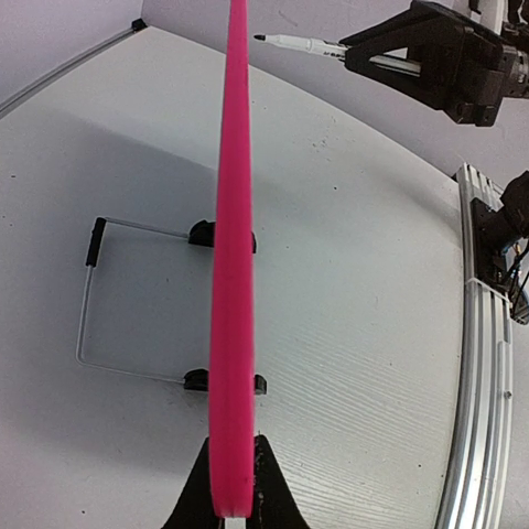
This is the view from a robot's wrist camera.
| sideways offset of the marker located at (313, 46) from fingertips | right by 0.05 m |
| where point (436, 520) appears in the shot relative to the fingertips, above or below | below |
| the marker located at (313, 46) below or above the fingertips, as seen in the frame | above |
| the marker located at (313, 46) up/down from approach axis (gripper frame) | up by 0.12 m |
